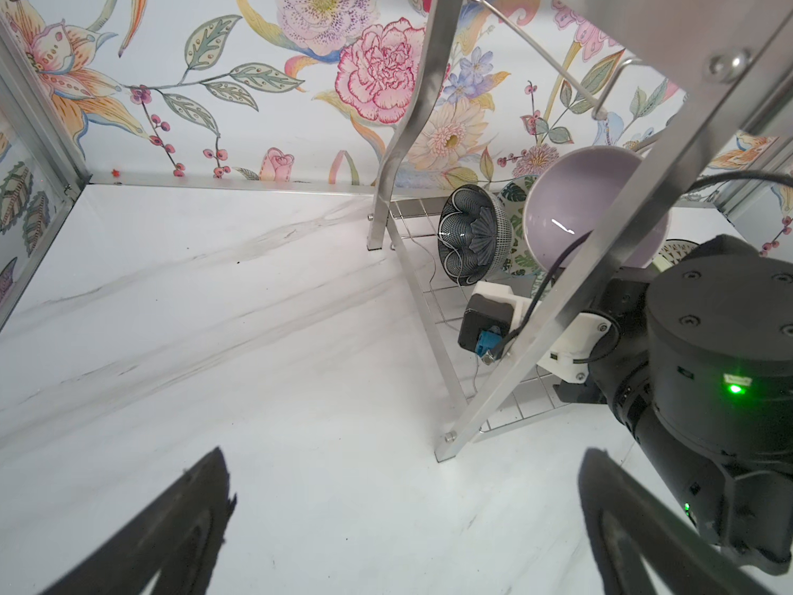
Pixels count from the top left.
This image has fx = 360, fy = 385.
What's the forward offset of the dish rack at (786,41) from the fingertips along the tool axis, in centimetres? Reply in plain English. For the fingertips to be even with the dish rack at (786,41), the arm must advance 4.4 centimetres.
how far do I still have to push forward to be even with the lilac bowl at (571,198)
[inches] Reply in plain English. In the pointing direction, the distance still to close between the jaws and the lilac bowl at (571,198) is 11.0 inches.
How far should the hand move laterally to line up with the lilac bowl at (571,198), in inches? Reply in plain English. The off-center distance of the lilac bowl at (571,198) from the gripper centerline is 6.6 inches right.
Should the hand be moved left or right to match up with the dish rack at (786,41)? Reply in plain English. To center on the dish rack at (786,41), the arm must translate right.
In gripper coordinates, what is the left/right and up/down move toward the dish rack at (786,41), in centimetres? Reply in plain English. The alignment correction needed for the dish rack at (786,41) in the gripper frame is 10.0 centimetres right and 9.5 centimetres up.
